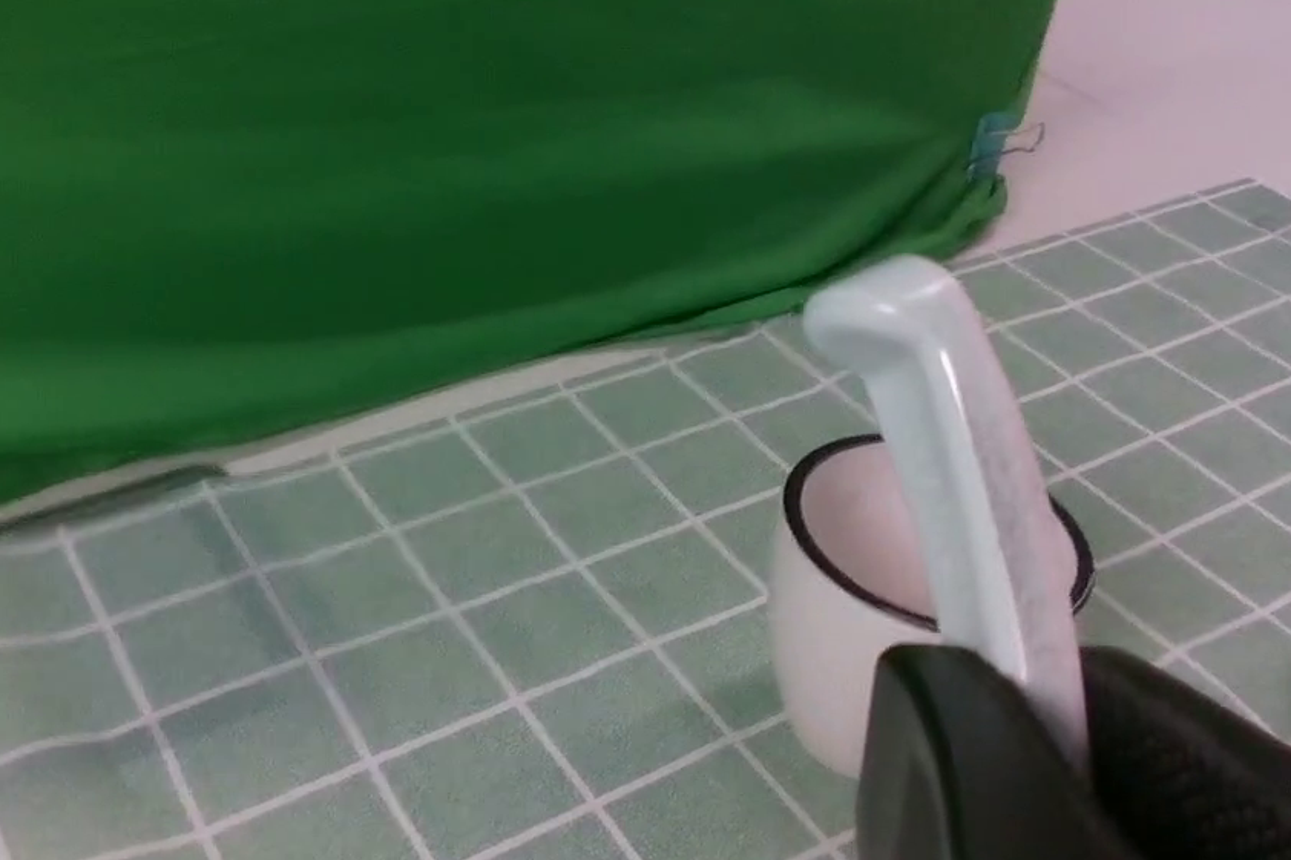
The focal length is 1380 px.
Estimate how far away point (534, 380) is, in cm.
52.5
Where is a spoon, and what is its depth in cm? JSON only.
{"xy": [951, 449], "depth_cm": 10.5}
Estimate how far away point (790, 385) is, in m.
0.535
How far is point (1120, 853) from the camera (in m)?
0.089
